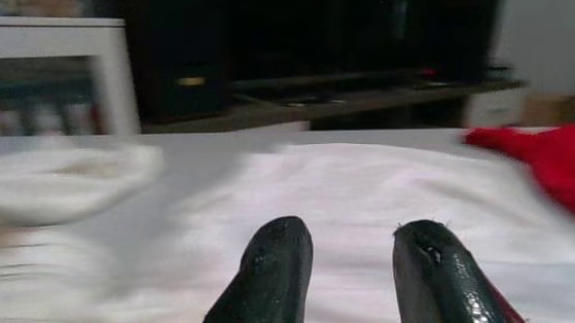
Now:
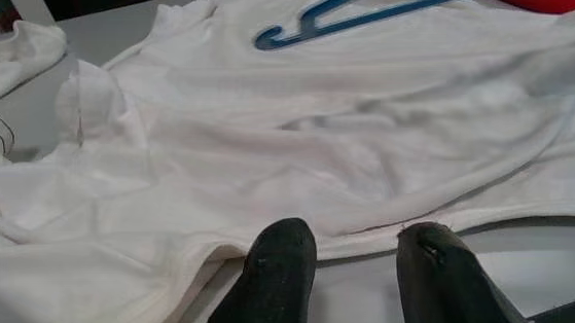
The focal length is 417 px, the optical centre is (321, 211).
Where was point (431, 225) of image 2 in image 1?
on the gripper
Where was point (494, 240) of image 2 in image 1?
out of view
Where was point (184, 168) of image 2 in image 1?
out of view
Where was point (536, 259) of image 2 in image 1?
out of view
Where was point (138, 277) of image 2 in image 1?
out of view
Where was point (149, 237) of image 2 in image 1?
out of view
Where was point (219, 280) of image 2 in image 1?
out of view
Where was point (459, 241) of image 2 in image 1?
on the gripper
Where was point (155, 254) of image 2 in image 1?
out of view
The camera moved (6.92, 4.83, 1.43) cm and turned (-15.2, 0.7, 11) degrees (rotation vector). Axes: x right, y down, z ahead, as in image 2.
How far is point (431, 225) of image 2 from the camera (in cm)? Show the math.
In image 1: it moves with the camera, so can't triangulate
Depth by eye ≈ 9.1 cm
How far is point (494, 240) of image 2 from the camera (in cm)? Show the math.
In image 1: out of view, so can't triangulate
Depth by eye ≈ 16.8 cm
